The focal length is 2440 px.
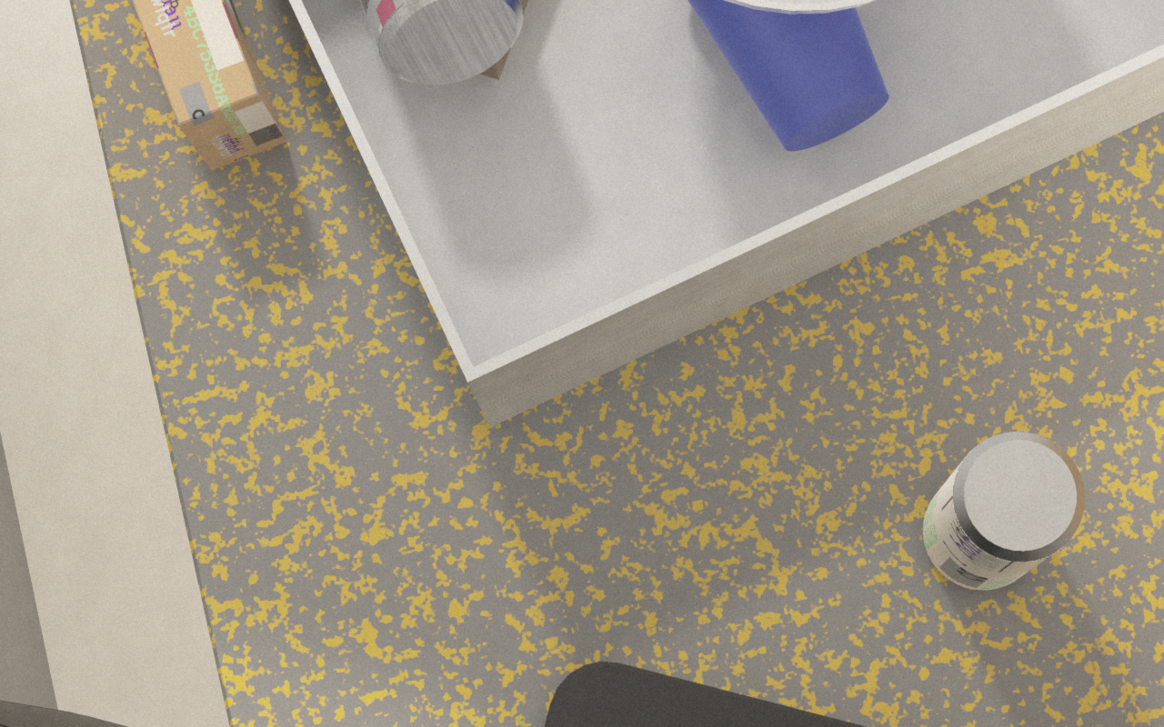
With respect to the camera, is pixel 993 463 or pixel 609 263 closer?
pixel 993 463

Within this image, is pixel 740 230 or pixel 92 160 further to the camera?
pixel 92 160

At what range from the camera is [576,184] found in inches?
45.03

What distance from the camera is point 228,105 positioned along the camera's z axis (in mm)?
1079

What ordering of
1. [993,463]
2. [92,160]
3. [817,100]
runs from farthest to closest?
1. [92,160]
2. [817,100]
3. [993,463]

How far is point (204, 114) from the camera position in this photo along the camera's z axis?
3.539 feet

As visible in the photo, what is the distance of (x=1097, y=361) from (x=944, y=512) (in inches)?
5.92

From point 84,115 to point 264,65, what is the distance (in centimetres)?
72.3

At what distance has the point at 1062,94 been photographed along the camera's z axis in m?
1.022

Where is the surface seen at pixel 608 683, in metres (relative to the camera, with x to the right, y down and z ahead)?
(0.012, 0.144, 1.094)

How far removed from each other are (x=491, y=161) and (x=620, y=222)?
6.8 centimetres

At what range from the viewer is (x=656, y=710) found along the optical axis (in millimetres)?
1091

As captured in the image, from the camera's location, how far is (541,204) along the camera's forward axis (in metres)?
1.143

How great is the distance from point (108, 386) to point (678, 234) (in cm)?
78.5

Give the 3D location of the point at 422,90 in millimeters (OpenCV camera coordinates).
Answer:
(-76, -130, 1155)

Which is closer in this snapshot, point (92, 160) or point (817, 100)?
point (817, 100)

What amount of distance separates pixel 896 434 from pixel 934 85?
0.167 meters

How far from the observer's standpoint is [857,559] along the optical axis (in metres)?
1.110

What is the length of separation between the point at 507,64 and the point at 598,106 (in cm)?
4.8

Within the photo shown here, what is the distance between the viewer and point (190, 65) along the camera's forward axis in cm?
108.3

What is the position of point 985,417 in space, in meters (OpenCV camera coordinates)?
(0.185, 0.025, 1.119)

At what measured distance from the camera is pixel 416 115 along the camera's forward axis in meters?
1.153

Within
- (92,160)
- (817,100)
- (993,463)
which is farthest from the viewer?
(92,160)
